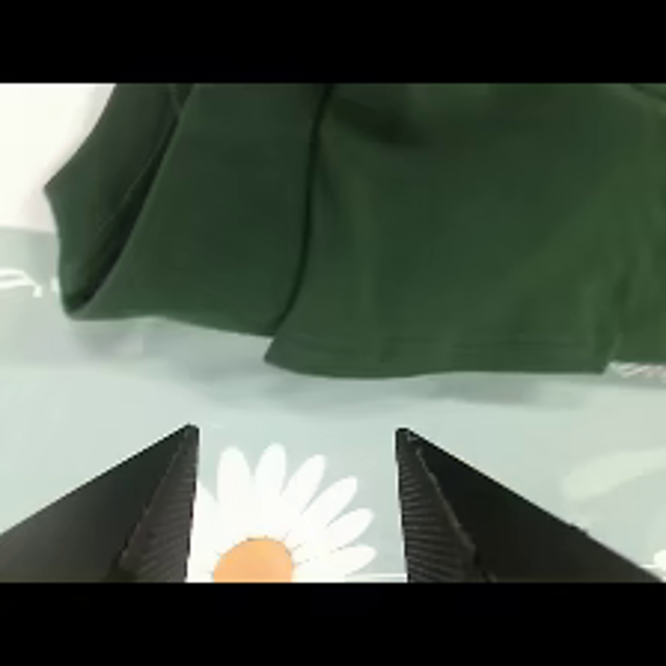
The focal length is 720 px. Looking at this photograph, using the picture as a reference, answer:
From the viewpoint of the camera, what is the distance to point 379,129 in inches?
11.44

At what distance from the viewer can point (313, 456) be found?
0.31 meters

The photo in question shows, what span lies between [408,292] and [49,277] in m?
0.14

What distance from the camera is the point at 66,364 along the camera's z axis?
0.26m

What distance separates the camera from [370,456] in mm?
321

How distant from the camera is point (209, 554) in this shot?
0.974 ft

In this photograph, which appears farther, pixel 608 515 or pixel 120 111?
pixel 608 515

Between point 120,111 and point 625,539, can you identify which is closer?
point 120,111

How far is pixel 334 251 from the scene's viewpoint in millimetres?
292

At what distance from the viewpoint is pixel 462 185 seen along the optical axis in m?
0.31

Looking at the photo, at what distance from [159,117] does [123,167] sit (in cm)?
2.2

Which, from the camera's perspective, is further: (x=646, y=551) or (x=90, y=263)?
(x=646, y=551)

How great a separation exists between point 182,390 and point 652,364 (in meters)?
0.26

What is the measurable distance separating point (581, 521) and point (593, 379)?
3.16 inches

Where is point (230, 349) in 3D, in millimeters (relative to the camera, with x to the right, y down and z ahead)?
(-32, 2, 283)

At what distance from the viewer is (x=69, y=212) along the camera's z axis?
24.7 centimetres

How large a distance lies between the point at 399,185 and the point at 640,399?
19.1 cm

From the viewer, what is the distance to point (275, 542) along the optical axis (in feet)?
1.01

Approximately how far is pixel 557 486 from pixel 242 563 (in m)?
0.17

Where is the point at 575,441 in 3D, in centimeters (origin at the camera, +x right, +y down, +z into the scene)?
(13.8, 5.0, 37.1)

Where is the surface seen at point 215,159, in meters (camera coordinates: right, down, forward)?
(-0.035, -0.069, 0.266)
